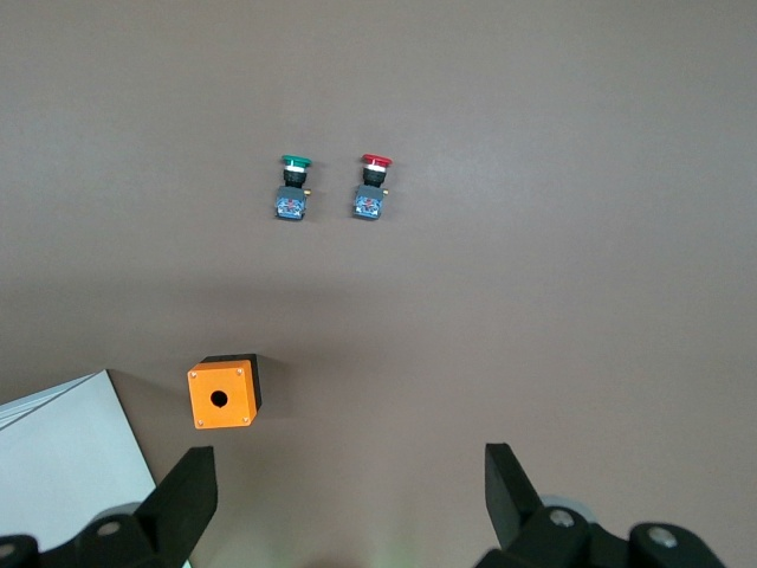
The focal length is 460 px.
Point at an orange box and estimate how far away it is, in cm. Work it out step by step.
Location: (225, 389)
Opposite edges: (220, 357), (228, 426)
Size in the image = √((228 - 220)² + (426 - 357)²) = 69 px
Real size ≈ 9.1 cm
Distance = focal length · real size / size in the image = 460 · 9.1 / 69 = 60.7 cm
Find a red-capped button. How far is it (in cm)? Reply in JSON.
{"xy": [376, 160], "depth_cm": 57.5}
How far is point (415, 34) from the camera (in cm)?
57.3
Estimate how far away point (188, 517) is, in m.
0.128
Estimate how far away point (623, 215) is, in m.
0.608
